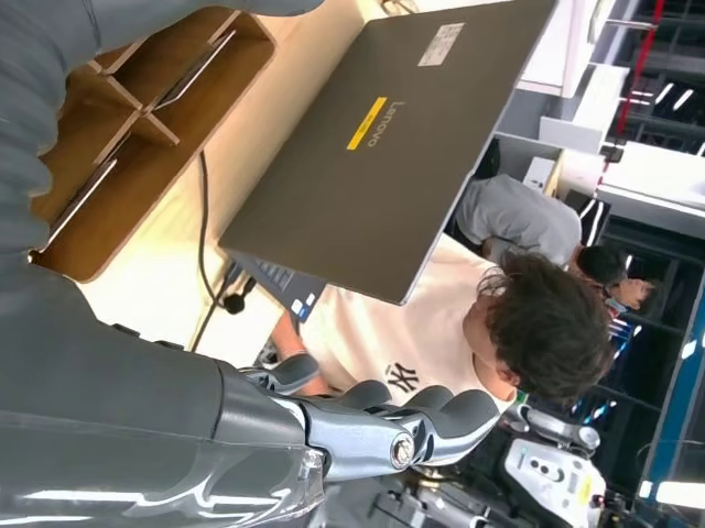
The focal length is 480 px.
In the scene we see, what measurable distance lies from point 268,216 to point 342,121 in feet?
0.438

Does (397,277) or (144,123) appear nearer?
(144,123)

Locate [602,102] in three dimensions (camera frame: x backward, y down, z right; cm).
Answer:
(-530.8, -184.2, 284.5)

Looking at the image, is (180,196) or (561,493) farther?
(561,493)

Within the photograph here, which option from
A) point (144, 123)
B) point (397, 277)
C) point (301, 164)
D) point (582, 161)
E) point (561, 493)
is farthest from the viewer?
point (582, 161)

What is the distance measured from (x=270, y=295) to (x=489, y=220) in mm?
1928

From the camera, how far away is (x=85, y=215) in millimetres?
274

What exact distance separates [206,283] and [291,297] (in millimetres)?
167

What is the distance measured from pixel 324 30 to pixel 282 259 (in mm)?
291

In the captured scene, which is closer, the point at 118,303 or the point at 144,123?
the point at 144,123

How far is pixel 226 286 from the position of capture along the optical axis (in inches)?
21.71

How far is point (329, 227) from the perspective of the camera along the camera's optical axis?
0.448m

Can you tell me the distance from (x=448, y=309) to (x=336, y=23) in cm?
58.1

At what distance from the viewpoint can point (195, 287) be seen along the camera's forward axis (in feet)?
1.732

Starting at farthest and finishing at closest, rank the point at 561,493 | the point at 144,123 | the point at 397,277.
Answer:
the point at 561,493, the point at 397,277, the point at 144,123

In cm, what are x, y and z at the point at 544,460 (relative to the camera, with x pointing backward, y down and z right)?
(-189.5, 80.4, 78.5)

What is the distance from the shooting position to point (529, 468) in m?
1.873

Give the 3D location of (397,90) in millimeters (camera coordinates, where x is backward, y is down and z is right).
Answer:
(-505, -184, 48)

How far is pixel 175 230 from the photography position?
0.480 m

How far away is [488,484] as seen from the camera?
6.329ft

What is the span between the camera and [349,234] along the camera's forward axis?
428 mm

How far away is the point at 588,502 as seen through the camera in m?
1.794

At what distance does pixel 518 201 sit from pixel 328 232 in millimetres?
2067
